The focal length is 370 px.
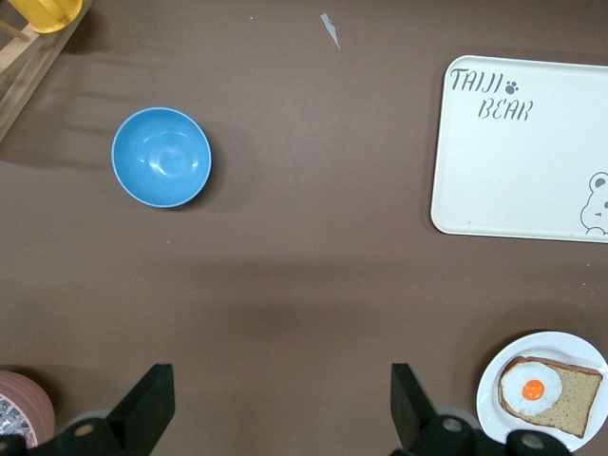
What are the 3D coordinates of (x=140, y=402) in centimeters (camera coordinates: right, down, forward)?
(-5.5, 5.6, 12.0)

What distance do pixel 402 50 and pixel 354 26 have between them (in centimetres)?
7.8

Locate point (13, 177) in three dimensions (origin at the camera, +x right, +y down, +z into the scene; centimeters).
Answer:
(-43.6, -8.2, 54.2)

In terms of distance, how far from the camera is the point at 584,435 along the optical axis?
56.9 centimetres

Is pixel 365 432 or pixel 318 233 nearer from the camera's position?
pixel 318 233

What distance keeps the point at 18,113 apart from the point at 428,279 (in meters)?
0.663

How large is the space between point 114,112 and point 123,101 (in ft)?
0.072

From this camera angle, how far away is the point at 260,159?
0.551 m

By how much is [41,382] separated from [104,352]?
0.113 m

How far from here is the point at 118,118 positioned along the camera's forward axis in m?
0.536

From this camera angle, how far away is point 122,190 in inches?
21.66

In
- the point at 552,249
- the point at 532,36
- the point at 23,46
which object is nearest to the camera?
the point at 23,46

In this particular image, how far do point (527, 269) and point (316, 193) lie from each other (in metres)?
0.362

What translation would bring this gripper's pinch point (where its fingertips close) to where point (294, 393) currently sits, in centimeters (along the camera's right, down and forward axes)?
(-0.9, 20.2, 43.6)

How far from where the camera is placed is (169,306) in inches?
22.64

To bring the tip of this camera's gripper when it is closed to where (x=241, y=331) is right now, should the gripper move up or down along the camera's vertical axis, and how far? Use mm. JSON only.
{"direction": "down", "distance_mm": 95}

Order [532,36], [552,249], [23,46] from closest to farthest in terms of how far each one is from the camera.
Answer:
[23,46], [532,36], [552,249]

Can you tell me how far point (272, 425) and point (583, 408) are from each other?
482mm

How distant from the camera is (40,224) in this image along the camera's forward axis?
0.553 m

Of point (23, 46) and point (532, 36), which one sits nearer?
point (23, 46)

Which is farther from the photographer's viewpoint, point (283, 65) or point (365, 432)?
point (365, 432)

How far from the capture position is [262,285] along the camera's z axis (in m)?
0.576

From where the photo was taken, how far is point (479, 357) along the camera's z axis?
0.605 metres

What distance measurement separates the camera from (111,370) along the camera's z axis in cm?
58.5

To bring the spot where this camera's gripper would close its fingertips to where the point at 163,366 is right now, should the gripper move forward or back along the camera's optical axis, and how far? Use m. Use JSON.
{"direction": "back", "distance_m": 0.020}

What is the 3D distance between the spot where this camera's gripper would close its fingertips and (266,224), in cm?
41.0

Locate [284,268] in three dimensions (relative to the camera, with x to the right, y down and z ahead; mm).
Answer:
(-35, 56, 574)
